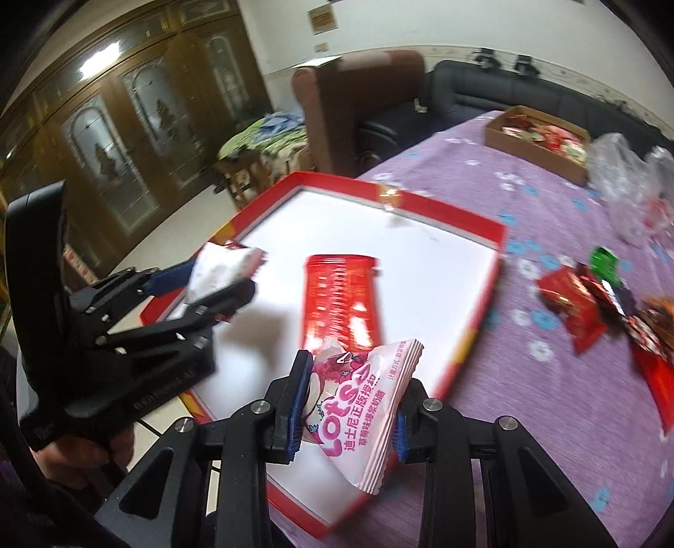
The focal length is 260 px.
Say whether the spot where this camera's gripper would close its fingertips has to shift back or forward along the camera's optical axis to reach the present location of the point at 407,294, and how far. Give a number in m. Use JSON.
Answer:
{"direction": "forward", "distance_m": 0.069}

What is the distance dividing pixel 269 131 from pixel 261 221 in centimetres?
184.5

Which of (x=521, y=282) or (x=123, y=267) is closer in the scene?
(x=521, y=282)

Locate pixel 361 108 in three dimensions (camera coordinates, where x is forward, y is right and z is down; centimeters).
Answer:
(115.0, 9.7, -97.8)

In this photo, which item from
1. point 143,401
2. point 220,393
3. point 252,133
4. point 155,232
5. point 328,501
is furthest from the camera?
point 155,232

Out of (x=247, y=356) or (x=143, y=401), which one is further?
(x=247, y=356)

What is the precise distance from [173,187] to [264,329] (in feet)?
9.725

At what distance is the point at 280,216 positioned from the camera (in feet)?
0.970

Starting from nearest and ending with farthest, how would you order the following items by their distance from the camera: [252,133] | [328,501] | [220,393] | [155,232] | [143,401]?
[143,401] < [328,501] < [220,393] < [252,133] < [155,232]

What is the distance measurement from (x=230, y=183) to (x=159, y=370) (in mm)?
1933

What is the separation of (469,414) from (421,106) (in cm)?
165.5

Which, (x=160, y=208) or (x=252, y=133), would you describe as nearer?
(x=252, y=133)

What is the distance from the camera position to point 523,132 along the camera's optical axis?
37.2 centimetres

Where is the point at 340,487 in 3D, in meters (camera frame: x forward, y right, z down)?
(0.124, -0.002, 0.119)

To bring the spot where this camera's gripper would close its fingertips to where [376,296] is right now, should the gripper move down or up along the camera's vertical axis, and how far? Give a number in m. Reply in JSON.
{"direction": "up", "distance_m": 0.032}

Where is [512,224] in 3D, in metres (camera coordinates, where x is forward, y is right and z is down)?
(0.236, 0.187, -0.072)

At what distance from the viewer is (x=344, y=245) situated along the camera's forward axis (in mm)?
245

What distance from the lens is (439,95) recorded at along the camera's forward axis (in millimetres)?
1151

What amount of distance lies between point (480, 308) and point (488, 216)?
156mm

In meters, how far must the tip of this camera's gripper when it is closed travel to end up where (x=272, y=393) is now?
0.050

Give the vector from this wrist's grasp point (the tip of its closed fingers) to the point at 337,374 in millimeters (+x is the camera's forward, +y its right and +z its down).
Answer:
(-29, -4, -3)

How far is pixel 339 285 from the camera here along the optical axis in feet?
0.632

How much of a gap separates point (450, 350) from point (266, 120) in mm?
2304

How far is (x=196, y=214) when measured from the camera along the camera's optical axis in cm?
211.4

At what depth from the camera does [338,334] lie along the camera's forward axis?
167 mm

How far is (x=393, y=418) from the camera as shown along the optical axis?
0.080 meters

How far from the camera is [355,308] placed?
0.581ft
